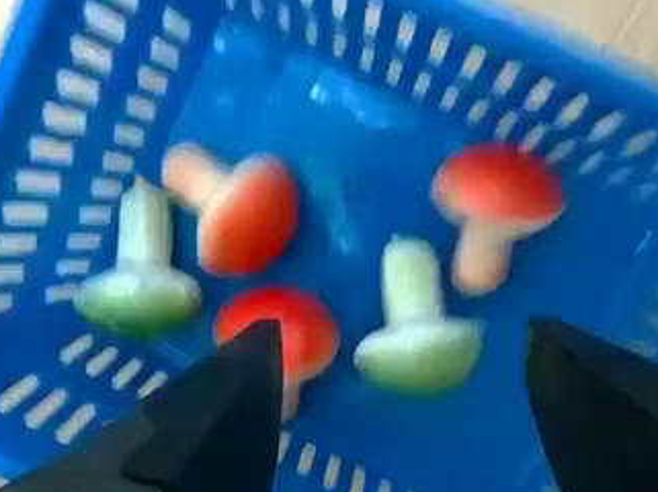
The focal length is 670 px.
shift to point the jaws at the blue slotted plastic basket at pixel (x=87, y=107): Left: 0.062 metres, up: 0.034 metres
